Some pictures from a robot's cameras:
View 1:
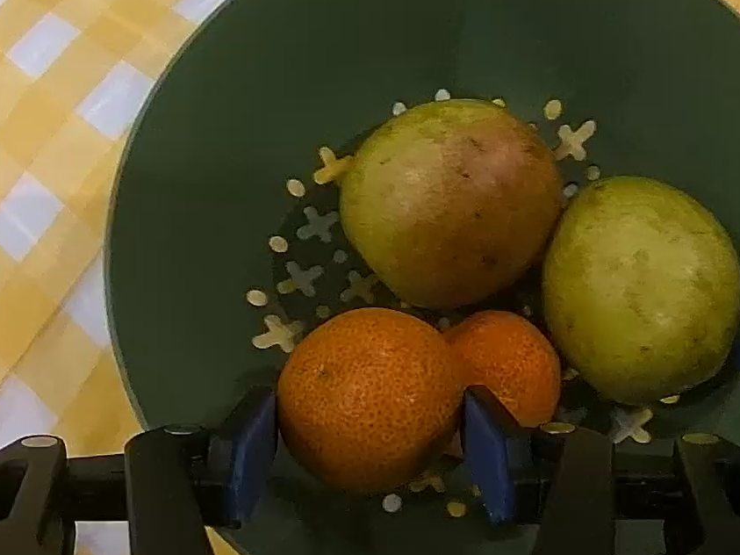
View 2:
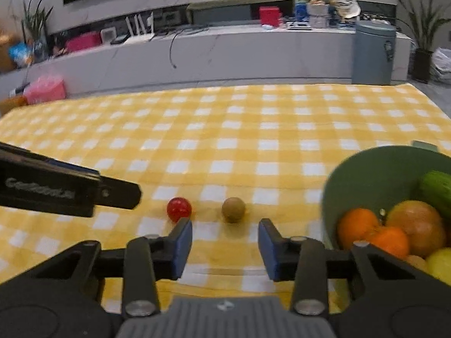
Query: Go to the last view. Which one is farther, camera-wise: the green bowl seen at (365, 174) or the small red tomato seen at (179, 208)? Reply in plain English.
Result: Measured from the camera, the farther of the green bowl seen at (365, 174) and the small red tomato seen at (179, 208) is the small red tomato.
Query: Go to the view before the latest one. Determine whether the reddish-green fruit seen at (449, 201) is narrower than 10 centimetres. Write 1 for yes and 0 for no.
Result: 1
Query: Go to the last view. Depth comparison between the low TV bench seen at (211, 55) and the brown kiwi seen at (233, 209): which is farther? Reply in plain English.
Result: Between the low TV bench seen at (211, 55) and the brown kiwi seen at (233, 209), the one lying at greater depth is the low TV bench.
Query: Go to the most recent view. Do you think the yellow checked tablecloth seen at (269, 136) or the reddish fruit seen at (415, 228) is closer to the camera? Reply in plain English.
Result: Comparing the yellow checked tablecloth seen at (269, 136) with the reddish fruit seen at (415, 228), the nearer to the camera is the reddish fruit.
